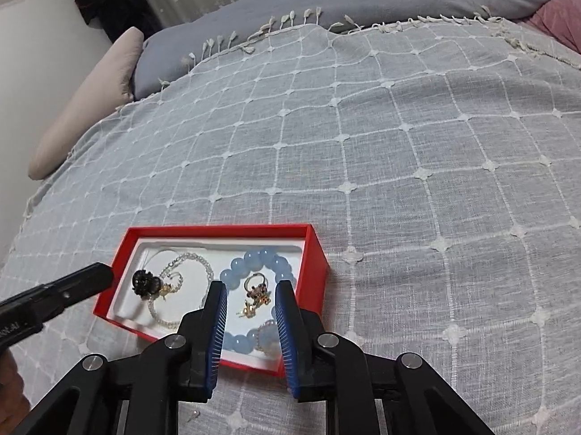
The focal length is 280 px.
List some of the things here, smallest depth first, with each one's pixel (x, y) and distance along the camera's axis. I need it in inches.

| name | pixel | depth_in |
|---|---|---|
| red box | [314, 268] | 6.8 |
| blue bead bracelet | [253, 260] | 7.4 |
| beige pillow | [106, 88] | 28.3 |

